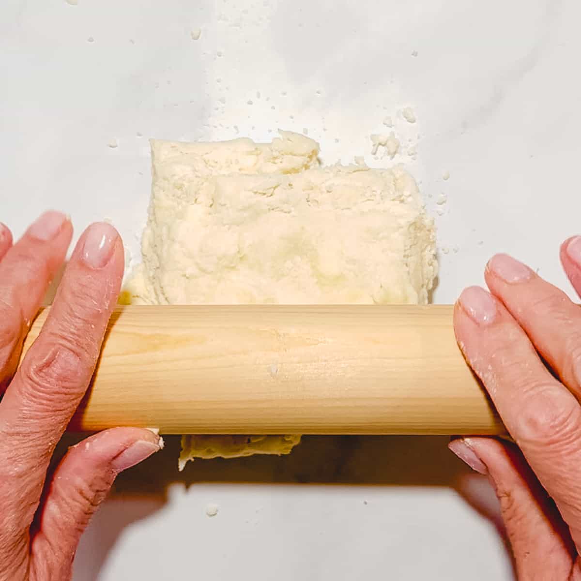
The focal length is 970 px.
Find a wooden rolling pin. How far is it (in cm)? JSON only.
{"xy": [282, 372], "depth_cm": 31.7}
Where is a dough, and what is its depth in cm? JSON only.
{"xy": [279, 238], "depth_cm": 35.8}
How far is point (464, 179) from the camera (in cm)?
40.9
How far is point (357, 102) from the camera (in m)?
0.416
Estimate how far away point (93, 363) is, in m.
0.315
